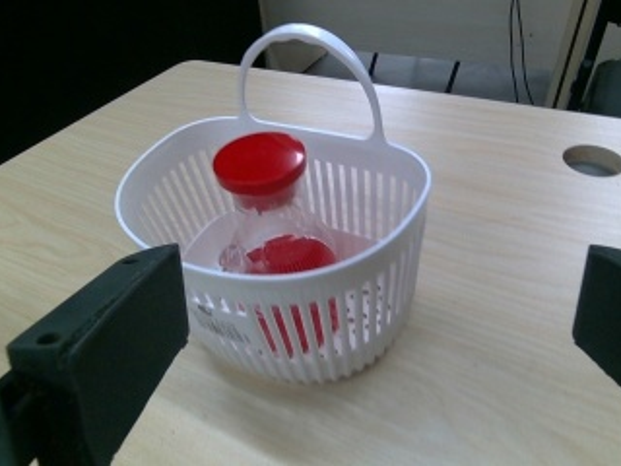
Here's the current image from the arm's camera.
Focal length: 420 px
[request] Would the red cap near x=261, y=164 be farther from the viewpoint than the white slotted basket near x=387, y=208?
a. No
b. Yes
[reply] a
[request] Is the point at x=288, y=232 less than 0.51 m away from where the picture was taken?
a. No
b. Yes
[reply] b
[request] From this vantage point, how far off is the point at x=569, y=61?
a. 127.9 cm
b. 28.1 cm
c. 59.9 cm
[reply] a
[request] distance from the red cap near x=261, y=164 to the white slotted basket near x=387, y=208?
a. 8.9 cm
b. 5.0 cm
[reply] a
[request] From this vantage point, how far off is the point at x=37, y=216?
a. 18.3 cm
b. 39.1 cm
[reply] b
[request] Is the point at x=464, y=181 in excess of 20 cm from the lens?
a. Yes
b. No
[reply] a
